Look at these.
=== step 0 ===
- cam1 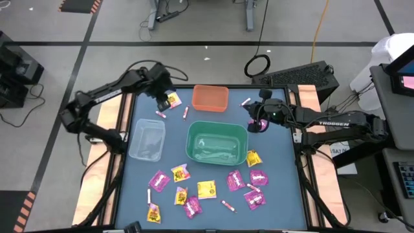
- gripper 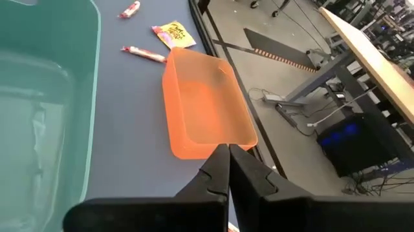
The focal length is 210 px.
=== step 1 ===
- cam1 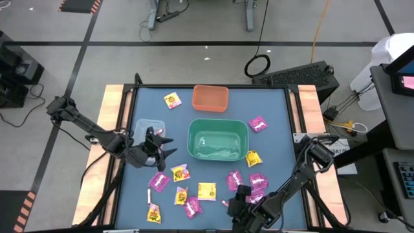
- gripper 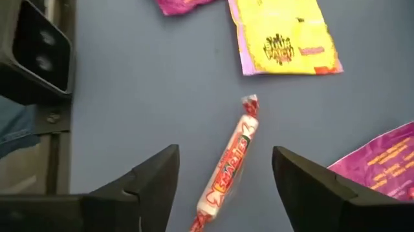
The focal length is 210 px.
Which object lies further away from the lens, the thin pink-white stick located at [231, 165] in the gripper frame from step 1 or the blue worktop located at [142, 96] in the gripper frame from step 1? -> the blue worktop
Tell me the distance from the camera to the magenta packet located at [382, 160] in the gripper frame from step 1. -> 5.2 in
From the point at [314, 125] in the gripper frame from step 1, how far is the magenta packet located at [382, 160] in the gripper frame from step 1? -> 1.8 in
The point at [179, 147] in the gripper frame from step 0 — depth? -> 11.7 in
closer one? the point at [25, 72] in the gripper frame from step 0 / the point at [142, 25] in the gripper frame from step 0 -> the point at [25, 72] in the gripper frame from step 0
